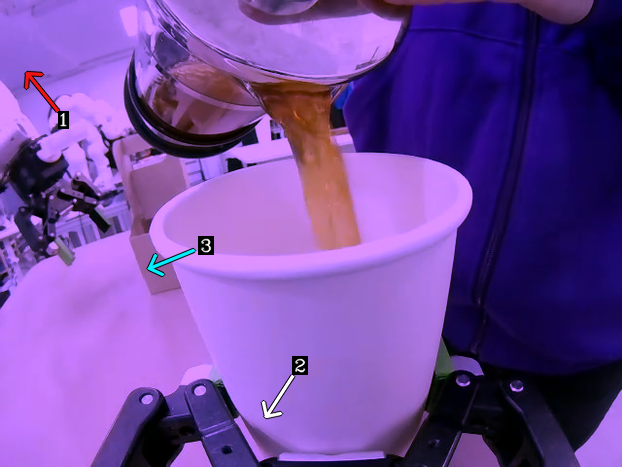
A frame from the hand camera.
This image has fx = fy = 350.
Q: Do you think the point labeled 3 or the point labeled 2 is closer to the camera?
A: point labeled 2
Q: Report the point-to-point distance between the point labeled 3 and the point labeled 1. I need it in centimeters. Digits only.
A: 582.1
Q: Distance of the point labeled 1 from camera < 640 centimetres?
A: yes
